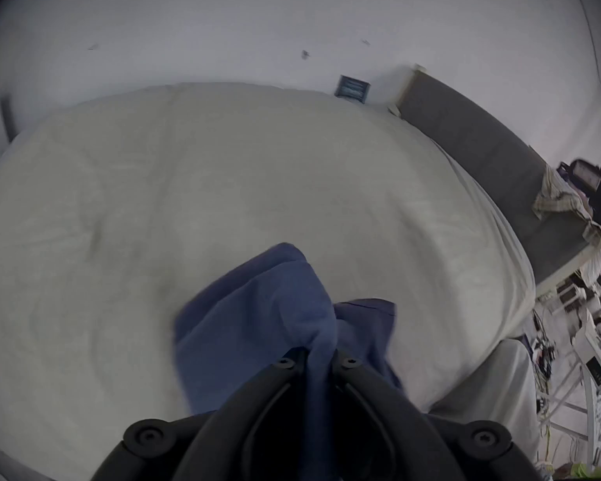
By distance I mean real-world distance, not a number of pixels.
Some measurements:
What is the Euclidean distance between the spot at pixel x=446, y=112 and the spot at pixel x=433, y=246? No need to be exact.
76 centimetres.
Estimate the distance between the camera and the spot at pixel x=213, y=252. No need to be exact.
31 centimetres.
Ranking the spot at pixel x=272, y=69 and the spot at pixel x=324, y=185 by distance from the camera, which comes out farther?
The spot at pixel x=272, y=69.
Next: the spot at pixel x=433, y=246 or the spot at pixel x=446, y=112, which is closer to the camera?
The spot at pixel x=433, y=246.
